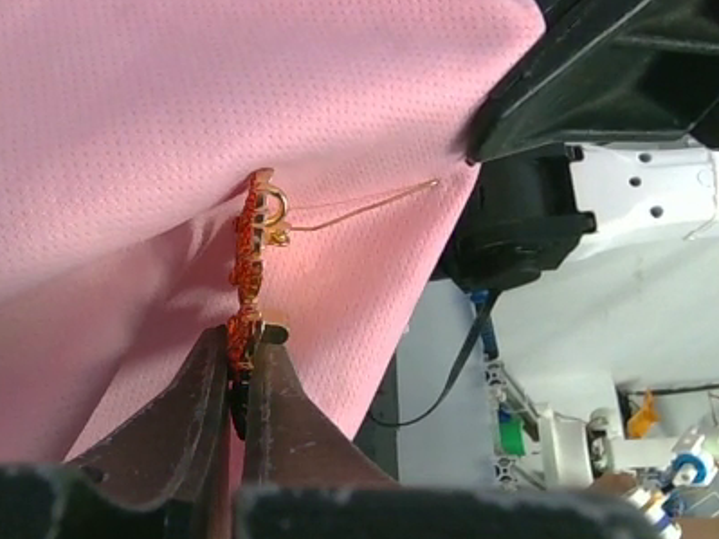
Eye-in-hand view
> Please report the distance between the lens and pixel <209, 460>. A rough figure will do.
approximately 3 in
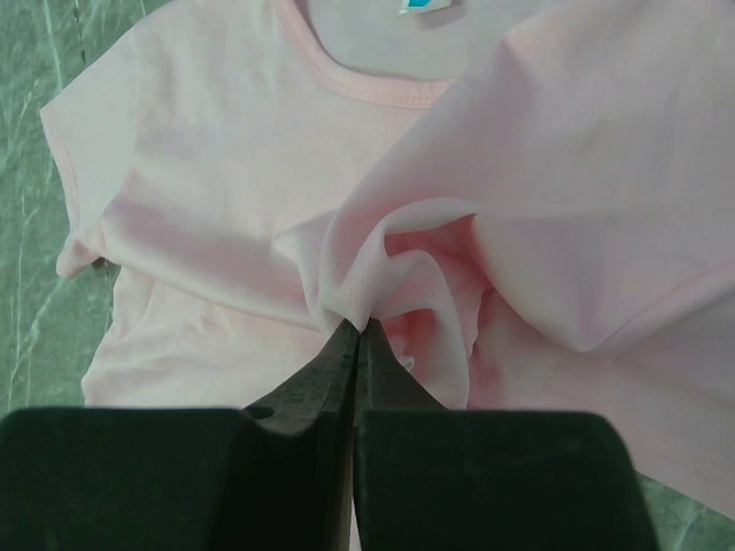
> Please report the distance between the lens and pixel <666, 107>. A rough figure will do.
approximately 7 in
